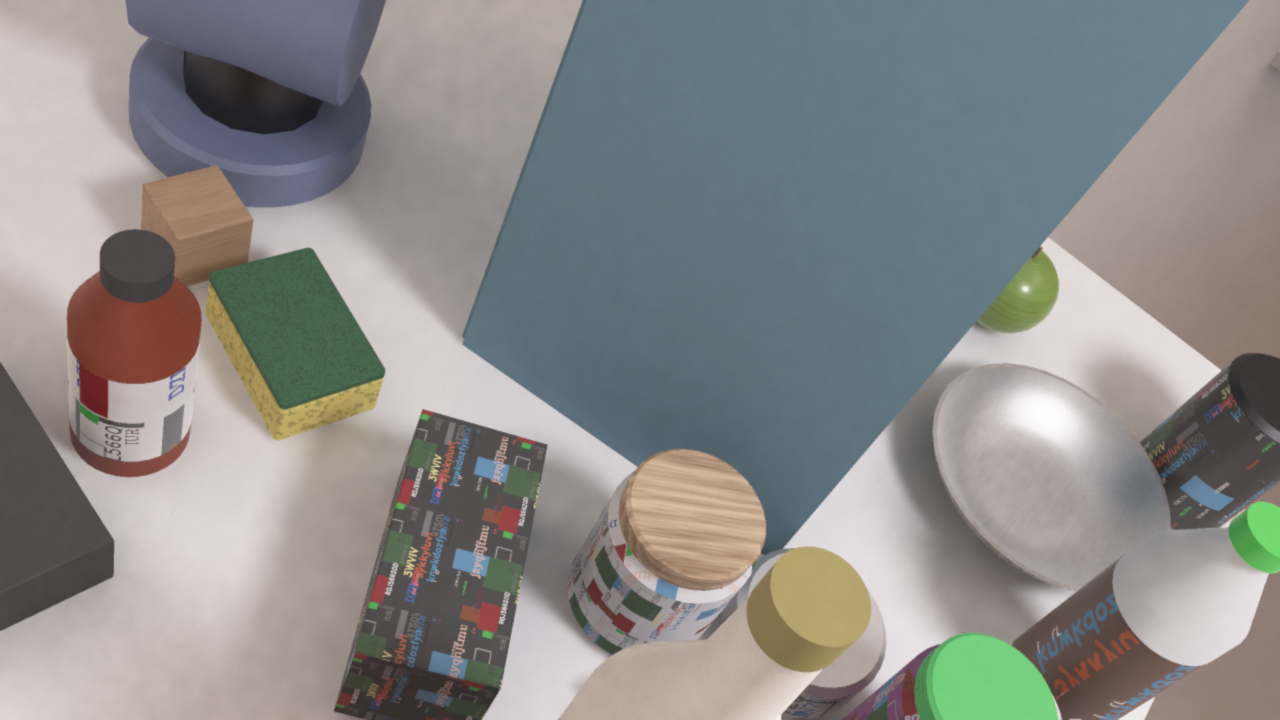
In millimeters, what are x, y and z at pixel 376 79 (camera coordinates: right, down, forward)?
(-175, -186, 851)

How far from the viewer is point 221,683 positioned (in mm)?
585

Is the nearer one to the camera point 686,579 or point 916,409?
point 686,579

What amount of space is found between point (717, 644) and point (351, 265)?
0.444 metres

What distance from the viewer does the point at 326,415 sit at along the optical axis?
67.3 cm

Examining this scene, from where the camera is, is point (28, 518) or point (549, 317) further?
point (549, 317)

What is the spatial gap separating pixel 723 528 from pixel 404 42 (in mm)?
452

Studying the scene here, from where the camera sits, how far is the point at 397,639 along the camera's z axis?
0.552 metres

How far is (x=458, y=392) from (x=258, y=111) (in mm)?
196

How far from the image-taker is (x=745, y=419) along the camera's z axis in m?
0.665

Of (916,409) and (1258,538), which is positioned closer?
(1258,538)

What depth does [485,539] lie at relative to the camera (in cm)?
59.5

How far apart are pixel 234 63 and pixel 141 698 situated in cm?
33.6

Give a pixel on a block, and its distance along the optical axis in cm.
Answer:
(198, 222), 68.1 cm

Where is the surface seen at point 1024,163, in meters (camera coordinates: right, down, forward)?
(0.150, -0.077, 0.500)

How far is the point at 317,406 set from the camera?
0.660 m

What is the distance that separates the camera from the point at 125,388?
0.571 metres

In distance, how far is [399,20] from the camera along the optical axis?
2.930ft
